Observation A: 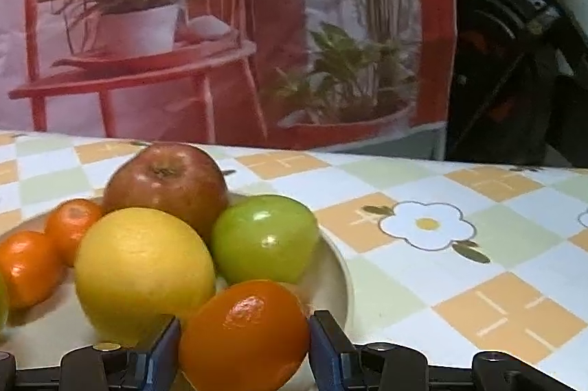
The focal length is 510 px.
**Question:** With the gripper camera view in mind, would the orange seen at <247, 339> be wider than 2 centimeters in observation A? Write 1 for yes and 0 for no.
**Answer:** 1

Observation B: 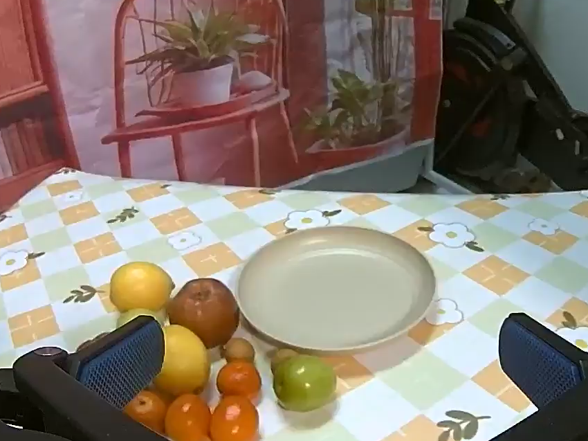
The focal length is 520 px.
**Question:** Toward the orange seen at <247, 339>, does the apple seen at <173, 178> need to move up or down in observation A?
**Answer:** down

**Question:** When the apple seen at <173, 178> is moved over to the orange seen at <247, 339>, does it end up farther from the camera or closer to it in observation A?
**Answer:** closer

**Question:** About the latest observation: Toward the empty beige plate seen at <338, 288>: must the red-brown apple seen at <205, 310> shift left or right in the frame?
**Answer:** right

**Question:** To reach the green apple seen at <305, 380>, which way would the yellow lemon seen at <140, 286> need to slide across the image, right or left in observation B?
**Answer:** right

